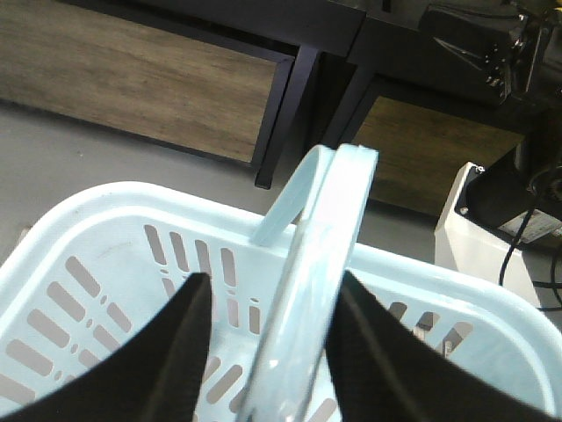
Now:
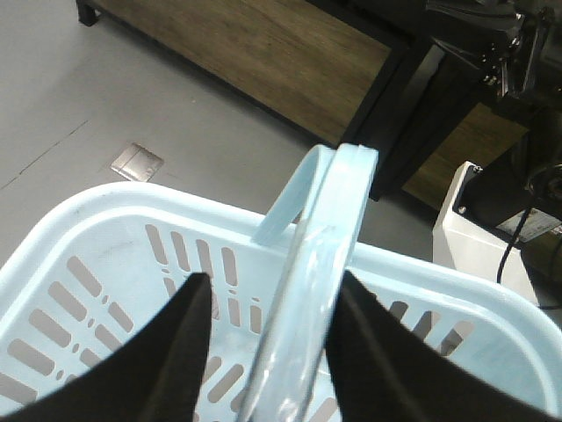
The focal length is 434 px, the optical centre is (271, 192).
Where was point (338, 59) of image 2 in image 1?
[225, 83]
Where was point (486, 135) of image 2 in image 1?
[393, 124]
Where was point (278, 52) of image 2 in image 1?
[158, 88]
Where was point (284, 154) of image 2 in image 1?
[203, 181]
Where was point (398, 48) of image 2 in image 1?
[283, 61]
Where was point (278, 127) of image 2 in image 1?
[184, 156]
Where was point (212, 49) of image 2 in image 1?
[82, 99]
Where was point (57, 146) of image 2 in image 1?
out of view
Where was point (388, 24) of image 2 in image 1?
[266, 39]
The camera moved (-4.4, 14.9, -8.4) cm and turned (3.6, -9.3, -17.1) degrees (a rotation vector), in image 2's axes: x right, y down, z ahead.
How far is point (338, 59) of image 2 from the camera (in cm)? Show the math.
Same point in image 1: (225, 83)
Lens distortion: small
Corrected for the turn = (225, 83) rotated by (-3.6, 9.3, 17.1) degrees = (324, 113)
Shift in y = 113 - 59 = 54 px
Pixels from centre = 113 - 192 = -79 px
Depth = (focal length * move down - pixels from centre * move ahead) / shift = (434 * 14.9 - (-79) * (-8.4)) / 54 = (6466.6 - 663.6) / 54 = 5803 / 54 = 107.5 cm
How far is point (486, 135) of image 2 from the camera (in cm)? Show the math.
Same point in image 1: (393, 124)
Lens distortion: small
Corrected for the turn = (393, 124) rotated by (-3.6, 9.3, 17.1) degrees = (483, 200)
Shift in y = 200 - 135 = 65 px
Pixels from centre = 200 - 192 = 8 px
Depth = (focal length * move down - pixels from centre * move ahead) / shift = (434 * 14.9 - 8 * (-8.4)) / 65 = (6466.6 - (-67.2)) / 65 = 6533.8 / 65 = 100.5 cm
